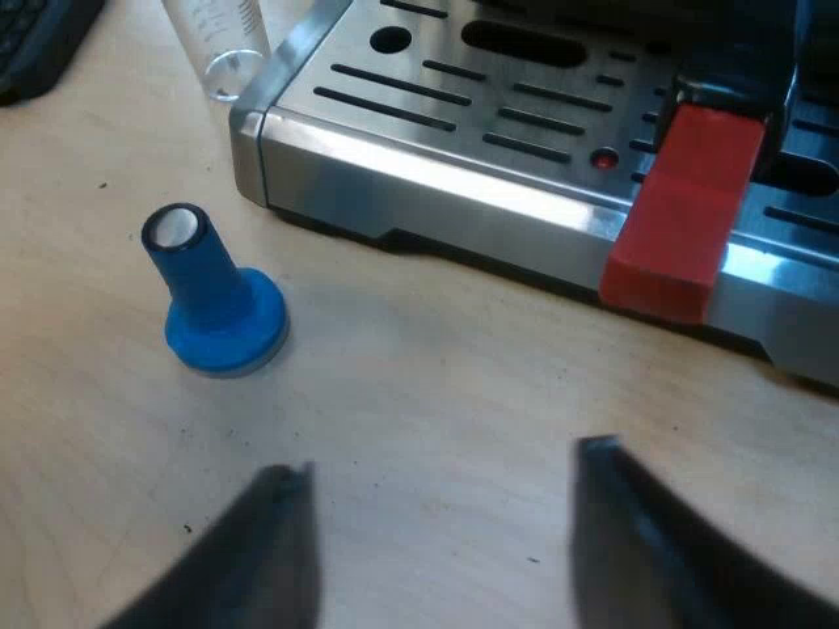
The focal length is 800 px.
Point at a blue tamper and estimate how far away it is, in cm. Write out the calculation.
Pixel: (215, 294)
Edge pixels: (141, 234), (266, 361)
Size in the image = sqrt((266 - 141)^2 + (361 - 234)^2) = 178 px
True size ≈ 7.4 cm
Depth = focal length * true size / size in the image = 800 * 7.4 / 178 = 33.3 cm
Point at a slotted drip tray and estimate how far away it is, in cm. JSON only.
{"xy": [433, 123], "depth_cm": 33.2}
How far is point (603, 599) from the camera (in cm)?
10.7
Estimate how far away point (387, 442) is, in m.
0.317
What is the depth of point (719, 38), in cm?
18.6
